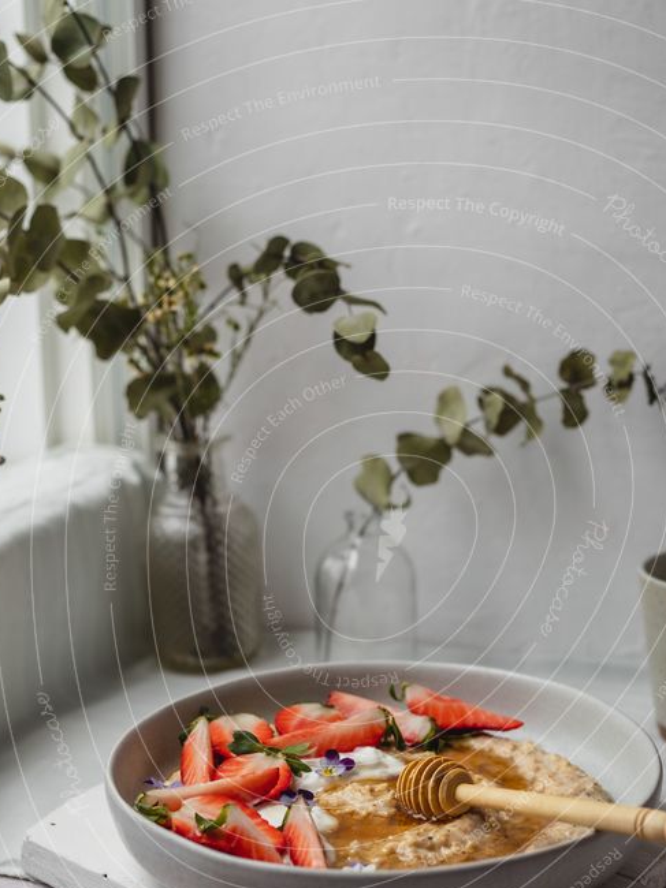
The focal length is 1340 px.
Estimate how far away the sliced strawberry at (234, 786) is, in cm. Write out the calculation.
Endpoints: (138, 808), (286, 761)
Real size ≈ 8.1 cm
Apparent size = sqrt((286 - 138)^2 + (808 - 761)^2) = 155 px
Depth = focal length * real size / apparent size = 1340 * 8.1 / 155 = 70.0 cm
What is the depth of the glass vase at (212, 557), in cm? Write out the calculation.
Endpoints: (196, 446), (204, 670)
Real size ≈ 17.1 cm
Apparent size = sqrt((204 - 196)^2 + (670 - 446)^2) = 224 px
Depth = focal length * real size / apparent size = 1340 * 17.1 / 224 = 102.3 cm
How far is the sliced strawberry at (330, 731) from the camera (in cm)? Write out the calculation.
Endpoints: (276, 748), (388, 721)
Real size ≈ 6.6 cm
Apparent size = sqrt((388 - 276)^2 + (748 - 721)^2) = 115 px
Depth = focal length * real size / apparent size = 1340 * 6.6 / 115 = 76.9 cm
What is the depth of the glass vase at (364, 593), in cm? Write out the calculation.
Endpoints: (364, 509), (364, 651)
Real size ≈ 10.9 cm
Apparent size = 651 - 509 = 142 px
Depth = focal length * real size / apparent size = 1340 * 10.9 / 142 = 102.9 cm
